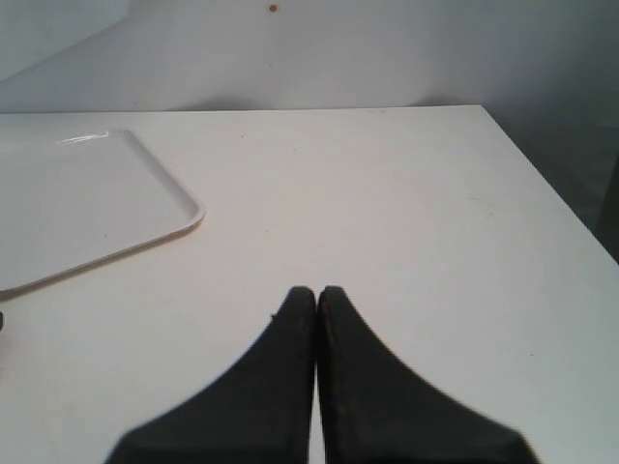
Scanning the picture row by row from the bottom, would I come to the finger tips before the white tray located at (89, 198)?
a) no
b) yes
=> b) yes
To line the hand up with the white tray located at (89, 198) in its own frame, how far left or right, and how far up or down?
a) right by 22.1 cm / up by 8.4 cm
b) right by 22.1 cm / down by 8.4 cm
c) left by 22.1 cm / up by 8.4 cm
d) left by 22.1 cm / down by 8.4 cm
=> d) left by 22.1 cm / down by 8.4 cm
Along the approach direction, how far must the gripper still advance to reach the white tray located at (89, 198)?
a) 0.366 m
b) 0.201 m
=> a) 0.366 m
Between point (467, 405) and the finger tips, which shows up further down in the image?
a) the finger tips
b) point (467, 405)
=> b) point (467, 405)
